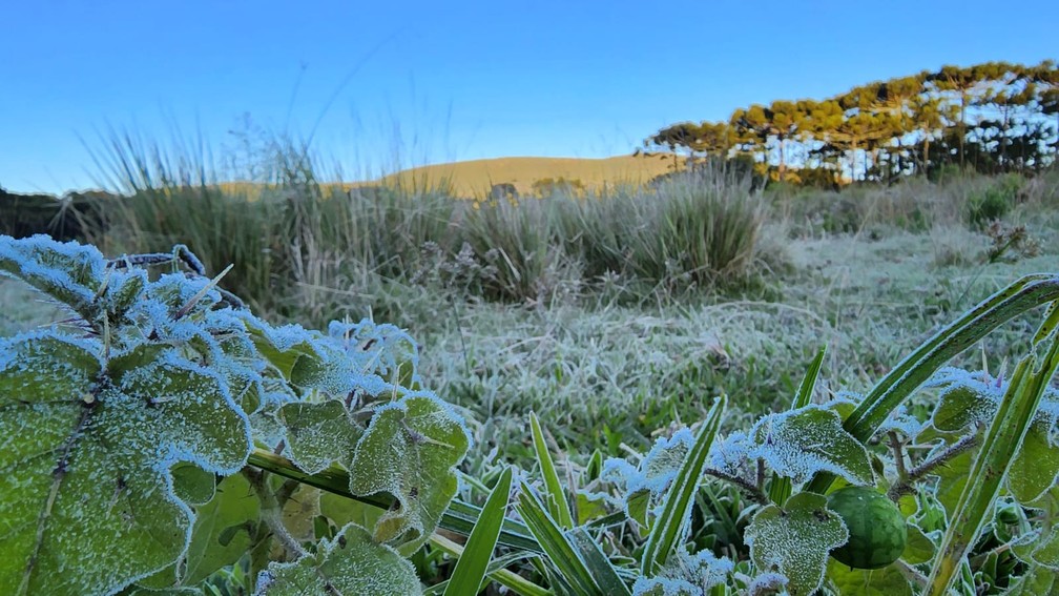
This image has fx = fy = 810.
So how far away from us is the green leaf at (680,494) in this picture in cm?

27.2

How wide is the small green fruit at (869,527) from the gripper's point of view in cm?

2.5

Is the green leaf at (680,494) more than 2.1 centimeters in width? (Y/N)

N.

